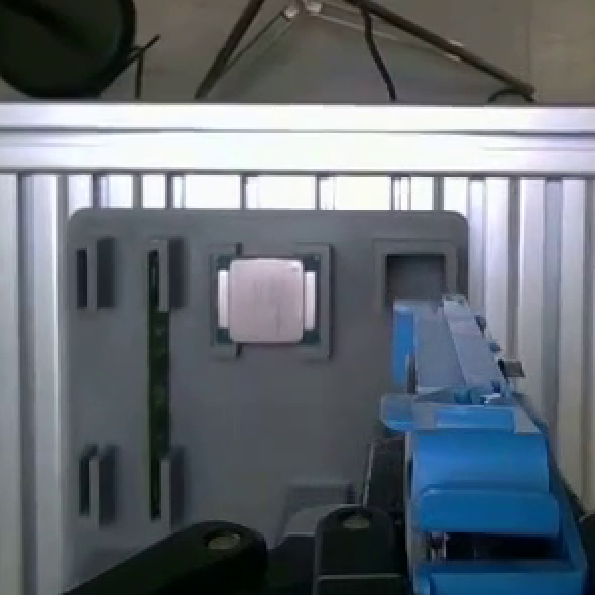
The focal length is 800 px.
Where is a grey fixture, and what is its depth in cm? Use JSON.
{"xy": [349, 414], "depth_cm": 40.8}
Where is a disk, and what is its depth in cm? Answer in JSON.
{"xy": [479, 483], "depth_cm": 11.5}
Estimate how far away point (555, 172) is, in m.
0.42
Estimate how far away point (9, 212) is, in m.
0.42
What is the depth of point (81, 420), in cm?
41.0
